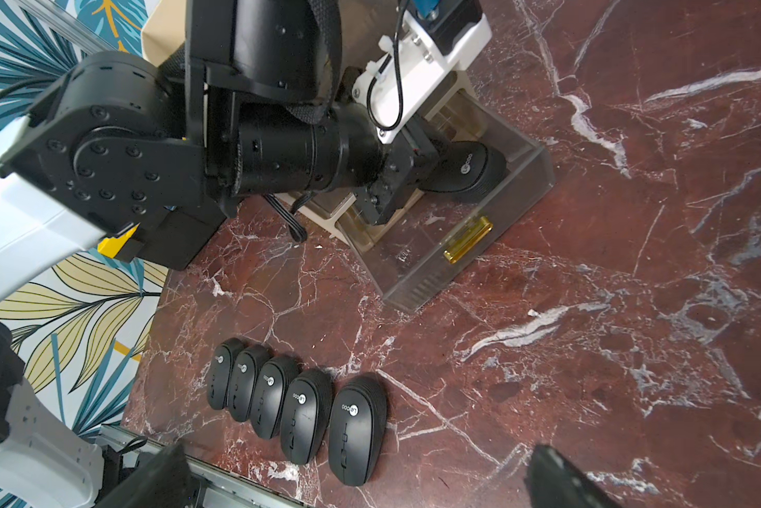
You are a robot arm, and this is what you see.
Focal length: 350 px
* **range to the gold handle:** 334 millimeters
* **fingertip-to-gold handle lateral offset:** 120 millimeters to the right
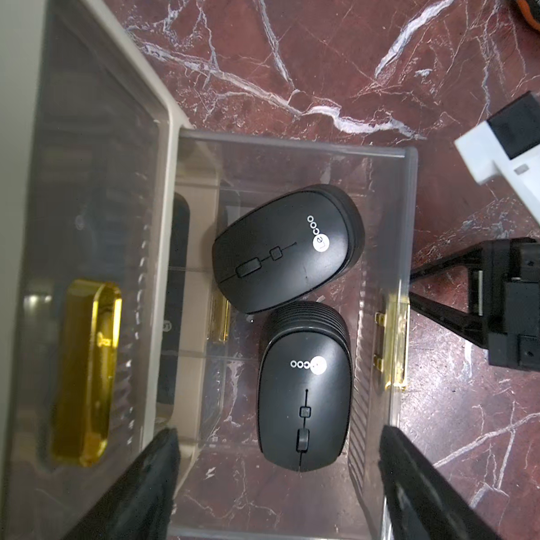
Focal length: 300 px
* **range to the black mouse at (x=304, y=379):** 174 millimeters
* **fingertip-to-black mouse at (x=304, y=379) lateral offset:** 15 millimeters to the right
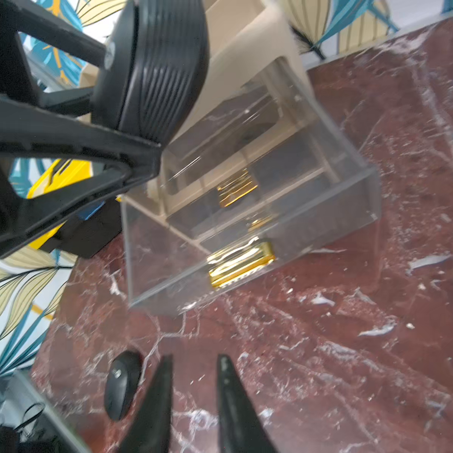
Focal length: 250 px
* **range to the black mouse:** 423 millimeters
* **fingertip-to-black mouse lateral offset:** 115 millimeters to the left
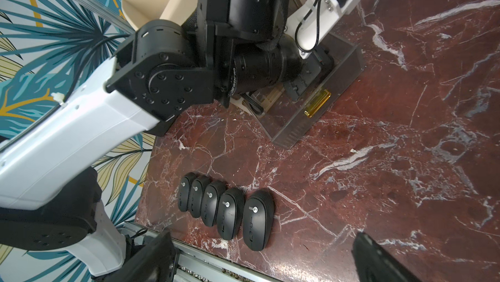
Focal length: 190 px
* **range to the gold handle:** 300 millimeters
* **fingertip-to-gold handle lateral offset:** 99 millimeters to the right
